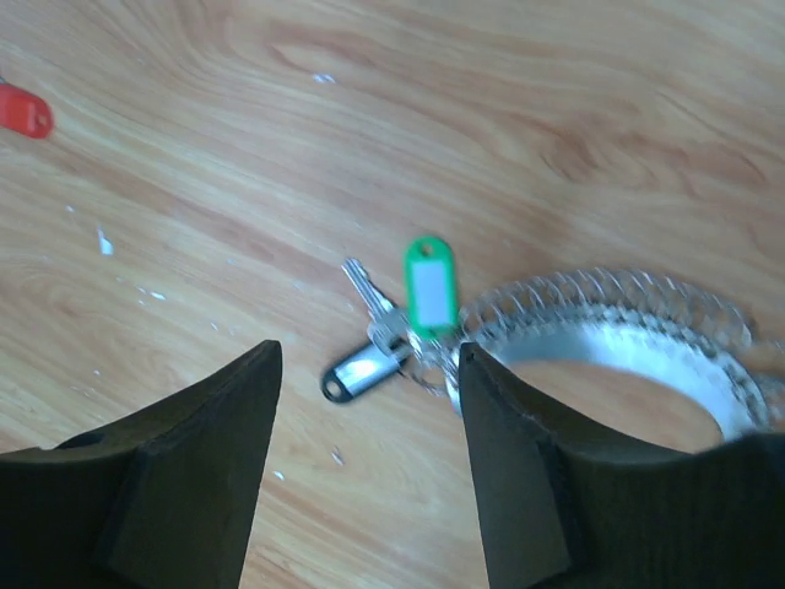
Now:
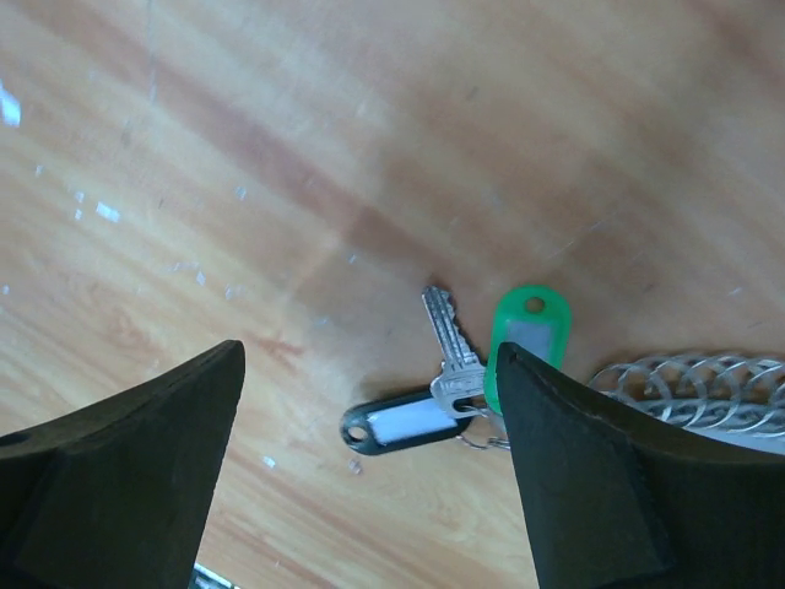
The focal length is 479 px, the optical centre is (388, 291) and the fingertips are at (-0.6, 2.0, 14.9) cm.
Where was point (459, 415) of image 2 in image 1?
[394, 353]
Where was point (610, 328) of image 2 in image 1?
[483, 257]
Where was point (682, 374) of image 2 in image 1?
[531, 294]
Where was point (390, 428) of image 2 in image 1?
[353, 378]
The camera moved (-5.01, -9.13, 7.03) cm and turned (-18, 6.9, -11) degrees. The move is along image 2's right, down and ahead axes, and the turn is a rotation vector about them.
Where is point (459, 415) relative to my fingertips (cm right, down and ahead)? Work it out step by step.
Match in image 1: (394, 353)
Lens distortion: small
With the camera's turn undone = (394, 353) rotated by (18, -6.9, 11) degrees = (338, 196)
Disparity in y = 196 - 415 = -219 px
Pixels from centre = 196 - 291 = -95 px
Depth = (focal length * move down - pixels from centre * move ahead) / disparity = (479 * (-9.13) - (-95) * 7.03) / (-219) = (-4373.27 - (-667.85)) / (-219) = -3705.42 / (-219) = 16.9 cm
Right of the camera = (x - centre x) * depth / focal length = (459 - 388) * 16.9 / 479 = 2.5 cm
Down from the camera = (y - centre y) * depth / focal length = (415 - 291) * 16.9 / 479 = 4.4 cm
From the fingertips = (right, down, depth) - fingertips = (2.5, 4.4, 16.9) - (-0.6, 2.0, 14.9) = (3.1, 2.4, 2.0) cm
Would the fingertips close on that exact spot? no
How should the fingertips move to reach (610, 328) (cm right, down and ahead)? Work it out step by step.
Match in image 1: (483, 257)
Lens distortion: small
With the camera's turn undone = (483, 257) rotated by (18, -6.9, 11) degrees = (448, 115)
Disparity in y = 115 - 328 = -213 px
Pixels from centre = 115 - 291 = -176 px
Depth = (focal length * move down - pixels from centre * move ahead) / disparity = (479 * (-9.13) - (-176) * 7.03) / (-213) = (-4373.27 - (-1237.28)) / (-213) = -3135.99 / (-213) = 14.7 cm
Right of the camera = (x - centre x) * depth / focal length = (610 - 388) * 14.7 / 479 = 6.8 cm
Down from the camera = (y - centre y) * depth / focal length = (328 - 291) * 14.7 / 479 = 1.1 cm
From the fingertips = (right, down, depth) - fingertips = (6.8, 1.1, 14.7) - (-0.6, 2.0, 14.9) = (7.4, -0.9, -0.2) cm
Would the fingertips close on that exact spot? no
